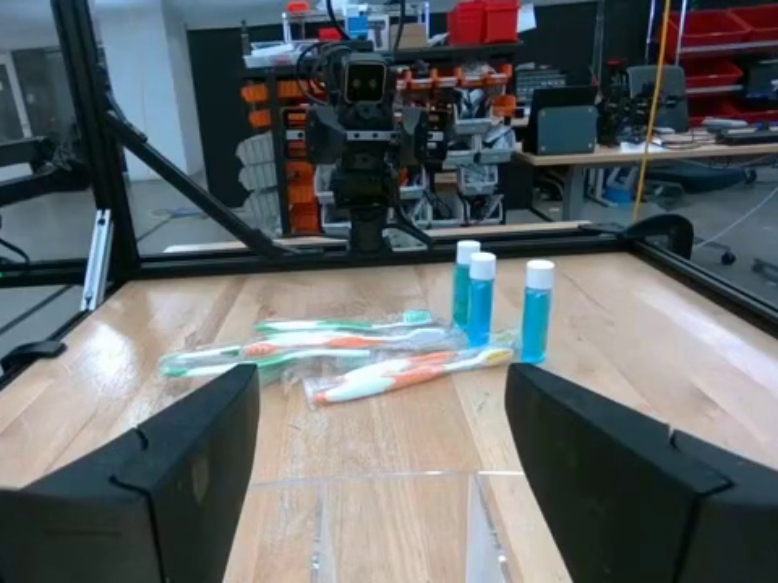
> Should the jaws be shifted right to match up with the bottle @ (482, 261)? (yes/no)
Yes
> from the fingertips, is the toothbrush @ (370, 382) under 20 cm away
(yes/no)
No
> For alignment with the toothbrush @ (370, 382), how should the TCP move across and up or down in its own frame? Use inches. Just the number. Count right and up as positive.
0.8, -6.7
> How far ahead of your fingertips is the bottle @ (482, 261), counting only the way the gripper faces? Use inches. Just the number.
13.8
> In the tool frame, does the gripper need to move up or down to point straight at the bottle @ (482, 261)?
down
